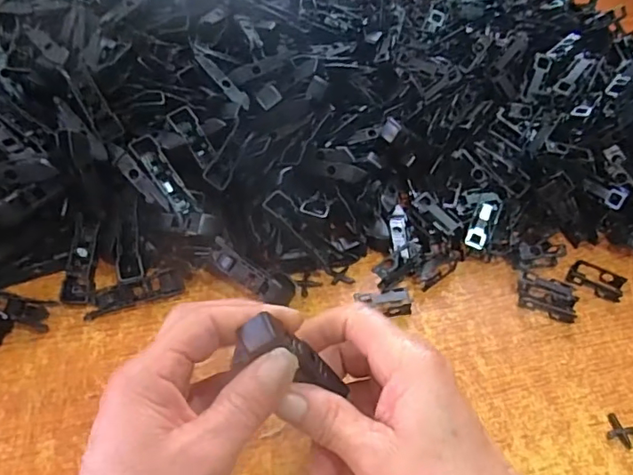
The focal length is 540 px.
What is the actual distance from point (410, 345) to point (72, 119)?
304 millimetres

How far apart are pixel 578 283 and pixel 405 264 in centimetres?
13.7

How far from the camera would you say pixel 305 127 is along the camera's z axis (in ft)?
1.45

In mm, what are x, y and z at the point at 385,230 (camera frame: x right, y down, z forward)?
(55, -5, 422)

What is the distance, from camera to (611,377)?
13.63 inches

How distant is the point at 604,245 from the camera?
1.422ft

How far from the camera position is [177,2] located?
1.733 ft

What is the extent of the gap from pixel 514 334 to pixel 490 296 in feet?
0.12

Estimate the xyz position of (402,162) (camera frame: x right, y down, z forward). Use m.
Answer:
(0.074, -0.065, 0.459)

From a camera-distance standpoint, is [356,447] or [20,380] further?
[20,380]

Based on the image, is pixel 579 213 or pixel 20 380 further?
pixel 579 213

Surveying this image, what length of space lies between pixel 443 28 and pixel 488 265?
0.24m

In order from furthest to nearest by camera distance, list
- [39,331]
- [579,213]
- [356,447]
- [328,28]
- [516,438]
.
1. [328,28]
2. [579,213]
3. [39,331]
4. [516,438]
5. [356,447]

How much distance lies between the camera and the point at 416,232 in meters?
0.42

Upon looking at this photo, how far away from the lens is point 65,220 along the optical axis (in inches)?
15.82

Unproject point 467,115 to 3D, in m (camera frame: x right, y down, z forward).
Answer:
(0.129, -0.105, 0.453)

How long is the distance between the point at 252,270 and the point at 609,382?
249 millimetres

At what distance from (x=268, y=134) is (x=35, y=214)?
0.18m

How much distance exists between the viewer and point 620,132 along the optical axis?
431 millimetres

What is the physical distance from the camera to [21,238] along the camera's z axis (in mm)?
380

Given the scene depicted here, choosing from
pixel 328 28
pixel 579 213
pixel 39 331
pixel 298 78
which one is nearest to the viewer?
pixel 39 331

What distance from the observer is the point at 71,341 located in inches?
14.21

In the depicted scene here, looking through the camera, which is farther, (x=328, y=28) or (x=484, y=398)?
(x=328, y=28)
